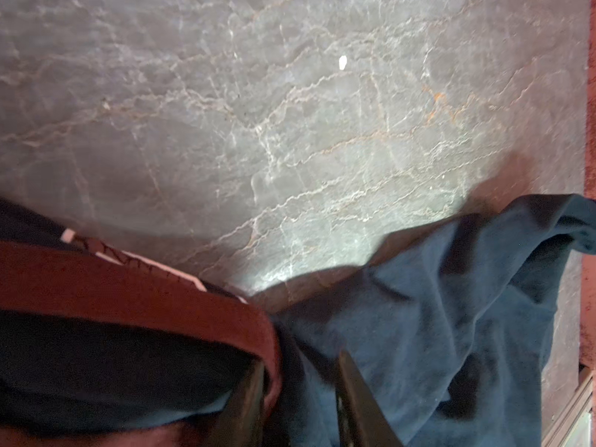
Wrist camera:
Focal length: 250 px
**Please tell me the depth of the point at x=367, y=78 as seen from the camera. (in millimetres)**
159 mm

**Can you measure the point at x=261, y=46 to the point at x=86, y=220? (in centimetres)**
10.8 cm

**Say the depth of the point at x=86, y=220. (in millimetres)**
98 mm

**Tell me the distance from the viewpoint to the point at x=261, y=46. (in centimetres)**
12.6 cm

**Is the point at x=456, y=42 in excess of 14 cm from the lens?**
yes

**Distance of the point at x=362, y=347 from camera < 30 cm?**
yes

